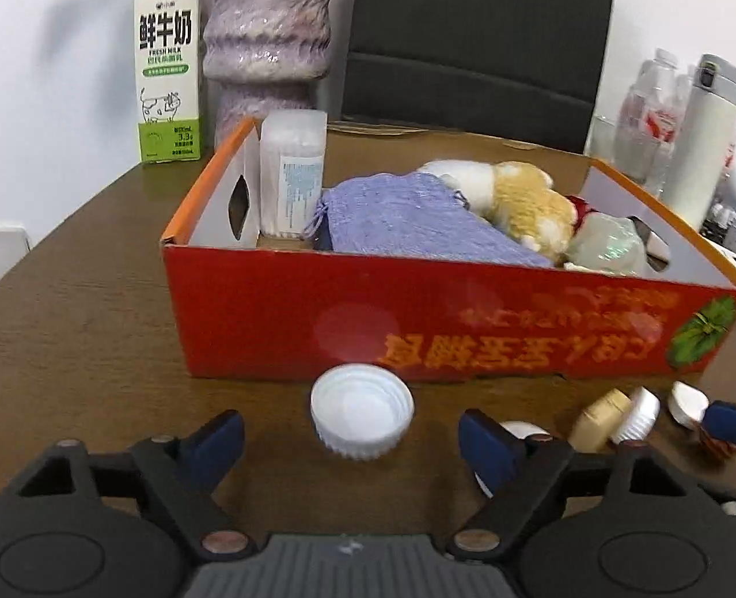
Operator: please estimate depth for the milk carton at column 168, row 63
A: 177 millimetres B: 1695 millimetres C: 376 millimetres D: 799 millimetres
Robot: C
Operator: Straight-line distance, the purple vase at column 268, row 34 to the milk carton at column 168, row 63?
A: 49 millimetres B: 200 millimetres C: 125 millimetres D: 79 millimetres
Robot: C
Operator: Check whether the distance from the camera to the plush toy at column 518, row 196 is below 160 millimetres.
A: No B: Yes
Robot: A
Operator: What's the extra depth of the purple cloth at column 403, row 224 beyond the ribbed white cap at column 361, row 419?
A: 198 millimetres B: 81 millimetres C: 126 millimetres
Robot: B
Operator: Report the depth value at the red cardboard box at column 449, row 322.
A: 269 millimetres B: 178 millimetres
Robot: B
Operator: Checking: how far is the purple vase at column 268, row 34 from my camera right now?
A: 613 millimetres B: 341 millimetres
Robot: B
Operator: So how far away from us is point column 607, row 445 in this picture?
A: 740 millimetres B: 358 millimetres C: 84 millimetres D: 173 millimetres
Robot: D
